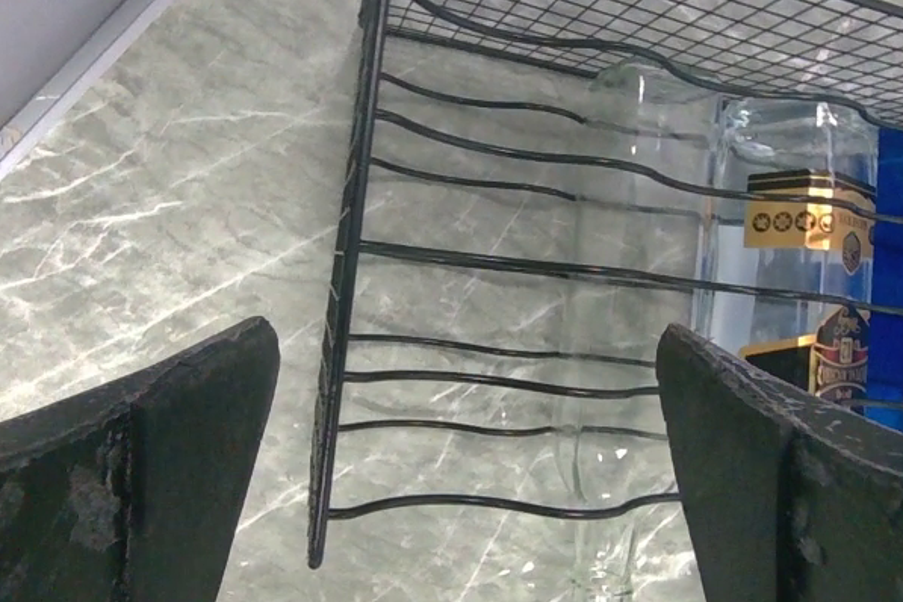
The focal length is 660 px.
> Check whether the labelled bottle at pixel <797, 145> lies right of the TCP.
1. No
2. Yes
2
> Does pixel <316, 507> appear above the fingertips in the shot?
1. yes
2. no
2
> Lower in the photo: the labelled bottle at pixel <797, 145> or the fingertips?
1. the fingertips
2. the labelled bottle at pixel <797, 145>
1
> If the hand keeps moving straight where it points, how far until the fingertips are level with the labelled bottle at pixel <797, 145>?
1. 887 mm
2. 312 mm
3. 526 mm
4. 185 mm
4
